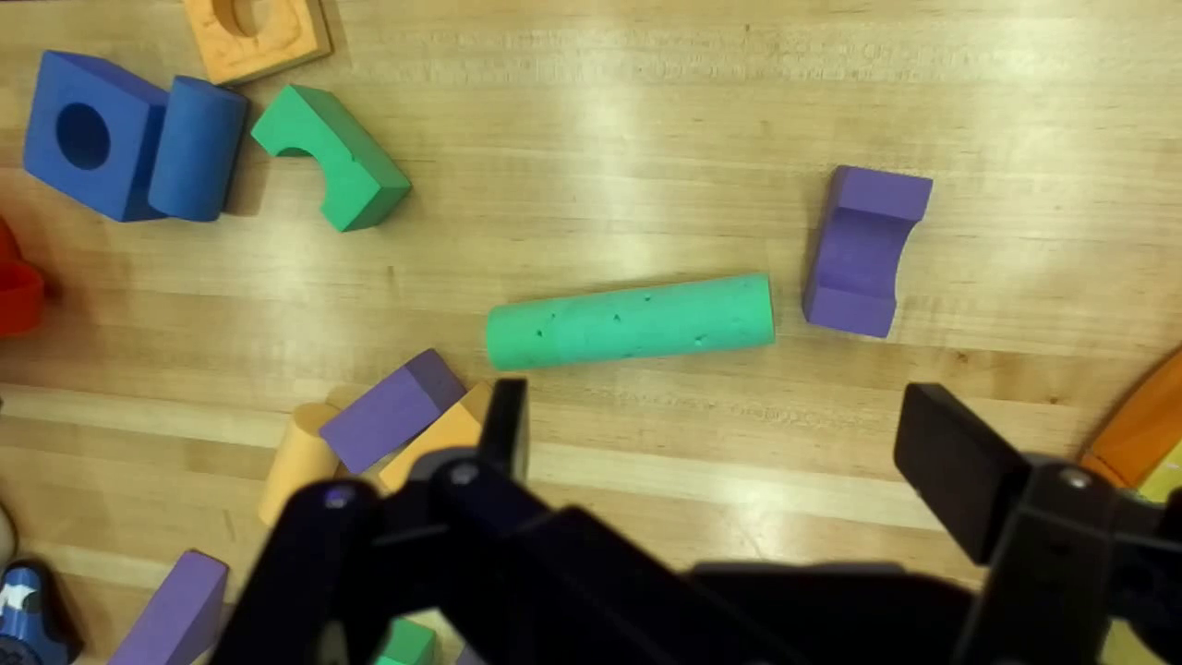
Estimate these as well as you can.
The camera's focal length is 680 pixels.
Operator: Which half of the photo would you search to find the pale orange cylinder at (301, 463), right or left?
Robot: left
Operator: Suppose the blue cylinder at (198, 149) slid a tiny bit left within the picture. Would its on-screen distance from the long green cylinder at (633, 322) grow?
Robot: yes
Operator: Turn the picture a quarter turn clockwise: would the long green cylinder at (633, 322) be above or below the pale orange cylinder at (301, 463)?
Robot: below
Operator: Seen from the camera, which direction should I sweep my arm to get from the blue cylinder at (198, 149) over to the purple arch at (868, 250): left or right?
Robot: right
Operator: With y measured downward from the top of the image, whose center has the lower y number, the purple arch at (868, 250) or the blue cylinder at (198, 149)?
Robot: the blue cylinder
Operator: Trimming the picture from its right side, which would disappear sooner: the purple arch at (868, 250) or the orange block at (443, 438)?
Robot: the purple arch
